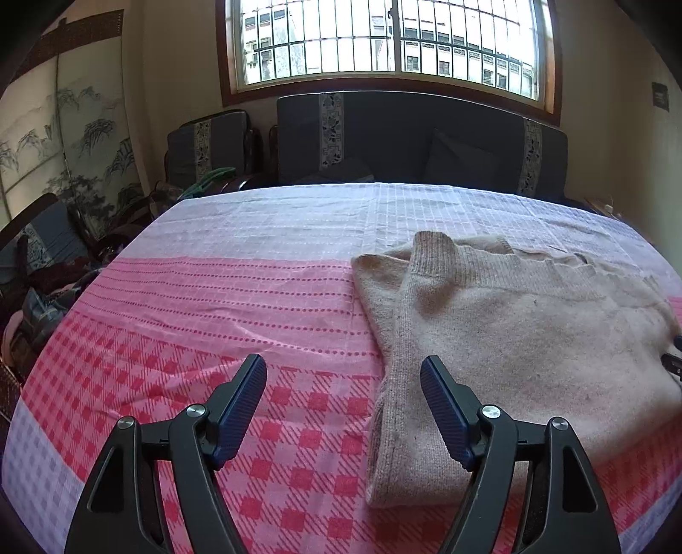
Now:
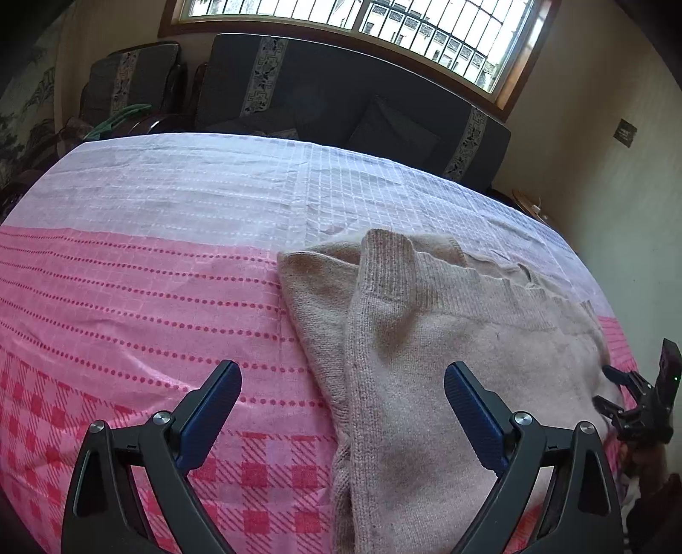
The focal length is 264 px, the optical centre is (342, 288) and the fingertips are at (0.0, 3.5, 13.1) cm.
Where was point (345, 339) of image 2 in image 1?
[395, 305]
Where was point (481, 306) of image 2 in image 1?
[520, 281]
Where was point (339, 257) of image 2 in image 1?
[398, 257]
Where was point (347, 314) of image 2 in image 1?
[399, 290]
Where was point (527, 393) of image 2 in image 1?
[572, 353]
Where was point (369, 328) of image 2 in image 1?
[411, 294]
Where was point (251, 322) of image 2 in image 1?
[331, 304]
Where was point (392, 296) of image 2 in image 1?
[432, 274]
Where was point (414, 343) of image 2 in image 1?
[452, 307]
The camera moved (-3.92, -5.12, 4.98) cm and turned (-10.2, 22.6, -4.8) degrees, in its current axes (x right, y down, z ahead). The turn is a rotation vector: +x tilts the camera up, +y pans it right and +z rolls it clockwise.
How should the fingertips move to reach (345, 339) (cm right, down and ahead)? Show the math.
In image 1: (395, 305)
Lens distortion: small
With the camera's turn undone = (395, 305) rotated by (10.2, -22.6, 4.8) degrees = (290, 257)
Shift in y = 257 - 339 = -82 px
Pixels from centre = 257 - 288 = -31 px
Depth = (focal length * move down - pixels from centre * move ahead) / shift = (264 * (-5.12) - (-31) * 4.98) / (-82) = (-1351.68 - (-154.38)) / (-82) = -1197.3 / (-82) = 14.6 cm
Right of the camera = (x - centre x) * depth / focal length = (345 - 342) * 14.6 / 264 = 0.2 cm
Down from the camera = (y - centre y) * depth / focal length = (339 - 288) * 14.6 / 264 = 2.8 cm
Offset = (right, down, depth) - fingertips = (0.2, 2.8, 14.6) - (0.0, 3.5, 13.1) = (0.2, -0.7, 1.5) cm
Would the fingertips close on that exact spot? no
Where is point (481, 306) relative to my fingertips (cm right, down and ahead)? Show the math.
In image 1: (520, 281)
Lens distortion: too large to triangulate
Depth ≈ 19.4 cm
Right of the camera ≈ 11.4 cm
Down from the camera ≈ 1.4 cm
Offset = (right, down, depth) - fingertips = (11.4, 1.4, 19.4) - (0.0, 3.5, 13.1) = (11.4, -2.1, 6.3) cm
Would the fingertips close on that exact spot? no
